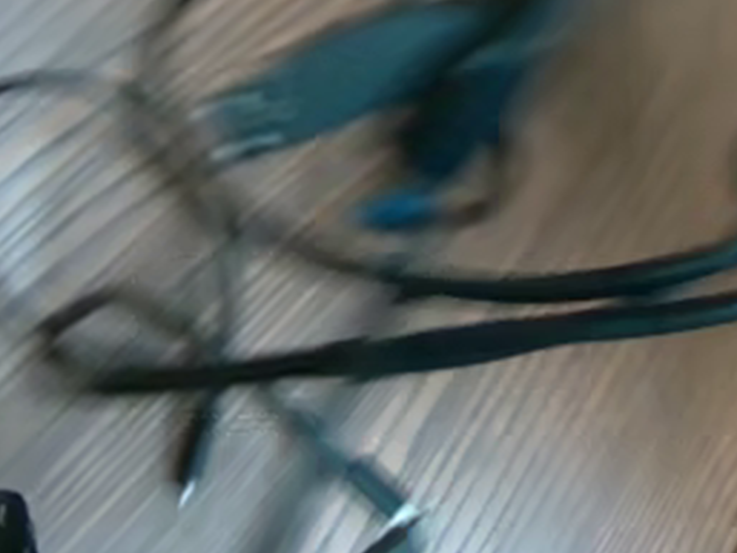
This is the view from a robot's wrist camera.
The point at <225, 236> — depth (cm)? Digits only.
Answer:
34.0
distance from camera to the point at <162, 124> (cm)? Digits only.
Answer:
33.0
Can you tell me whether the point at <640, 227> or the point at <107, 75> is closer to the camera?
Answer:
point at <107, 75>
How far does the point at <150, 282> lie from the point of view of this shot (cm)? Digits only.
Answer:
33.0
